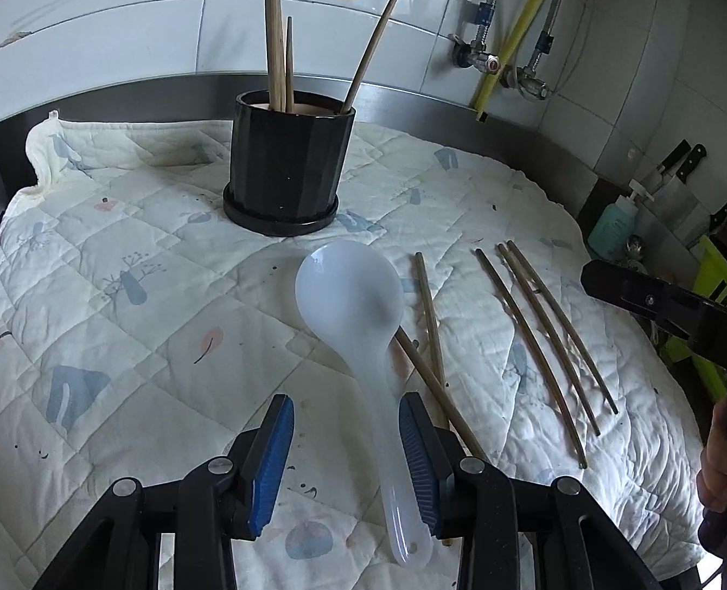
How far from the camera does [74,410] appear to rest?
0.127m

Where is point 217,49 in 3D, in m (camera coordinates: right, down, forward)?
(-0.173, -0.309, 0.300)

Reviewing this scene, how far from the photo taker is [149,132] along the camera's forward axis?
1.001 ft

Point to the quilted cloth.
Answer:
[128, 329]

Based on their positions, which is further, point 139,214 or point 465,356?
point 139,214

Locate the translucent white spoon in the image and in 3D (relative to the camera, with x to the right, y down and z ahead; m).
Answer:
[348, 291], at (-0.011, -0.003, 0.240)

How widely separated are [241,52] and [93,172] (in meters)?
0.235

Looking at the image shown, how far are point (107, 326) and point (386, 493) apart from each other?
20.2 centimetres

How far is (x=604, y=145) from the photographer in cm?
47.3

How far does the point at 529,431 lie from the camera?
0.648 feet

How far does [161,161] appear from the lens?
33.1 cm

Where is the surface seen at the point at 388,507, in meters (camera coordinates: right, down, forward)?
(0.014, 0.108, 0.146)

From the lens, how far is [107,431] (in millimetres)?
129

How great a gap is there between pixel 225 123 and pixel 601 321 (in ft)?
1.703

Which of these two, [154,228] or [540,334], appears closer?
[154,228]

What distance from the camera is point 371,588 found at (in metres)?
0.113

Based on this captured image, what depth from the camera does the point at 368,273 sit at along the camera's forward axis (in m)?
0.246

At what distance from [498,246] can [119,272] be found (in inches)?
15.21

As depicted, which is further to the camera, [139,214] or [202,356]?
[139,214]
